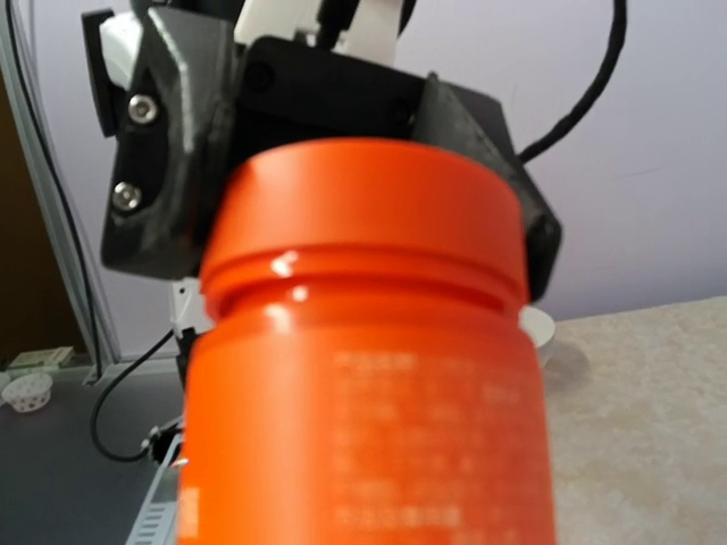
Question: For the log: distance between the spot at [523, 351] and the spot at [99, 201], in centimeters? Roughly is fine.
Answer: About 77 centimeters, straight-line.

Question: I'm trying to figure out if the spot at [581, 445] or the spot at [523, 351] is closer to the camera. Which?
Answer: It's the spot at [523, 351].

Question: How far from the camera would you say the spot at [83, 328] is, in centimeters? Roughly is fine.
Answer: That's 78 centimeters.

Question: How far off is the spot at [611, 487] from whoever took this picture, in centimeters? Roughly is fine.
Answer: Maybe 47 centimeters.

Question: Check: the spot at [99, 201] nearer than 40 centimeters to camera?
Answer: Nope

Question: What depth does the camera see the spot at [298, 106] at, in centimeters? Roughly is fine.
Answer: It's about 15 centimeters away.

